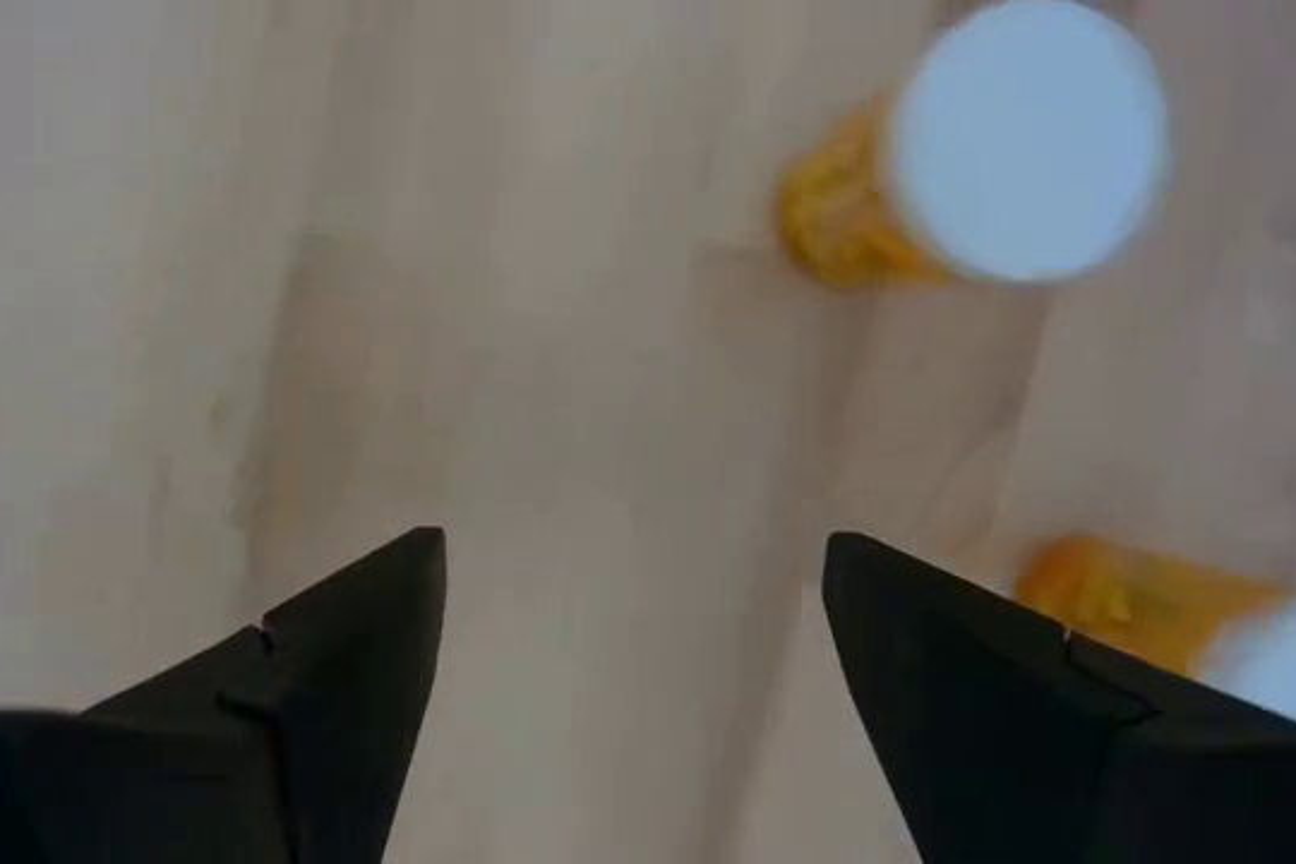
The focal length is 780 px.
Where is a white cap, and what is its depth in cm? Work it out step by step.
Position in the image: (1028, 164)
Edge pixels: (891, 141), (1167, 141)
Apparent size = 1167 - 891 = 276 px
True size ≈ 4.4 cm
Depth = focal length * true size / apparent size = 780 * 4.4 / 276 = 12.4 cm
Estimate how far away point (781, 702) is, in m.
0.200
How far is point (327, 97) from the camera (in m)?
0.169
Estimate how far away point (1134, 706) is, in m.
0.060
